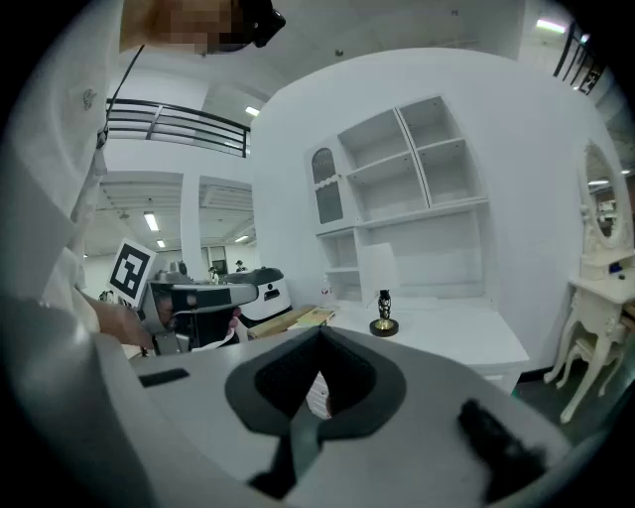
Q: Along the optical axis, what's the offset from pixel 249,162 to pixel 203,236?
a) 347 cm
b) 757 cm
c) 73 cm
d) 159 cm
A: d) 159 cm
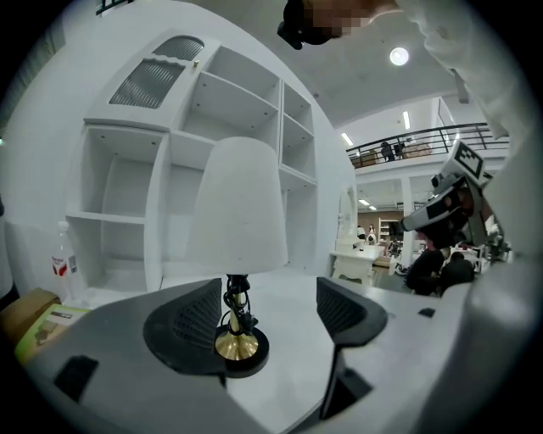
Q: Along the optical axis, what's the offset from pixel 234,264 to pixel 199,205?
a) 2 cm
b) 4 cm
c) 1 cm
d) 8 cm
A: a) 2 cm
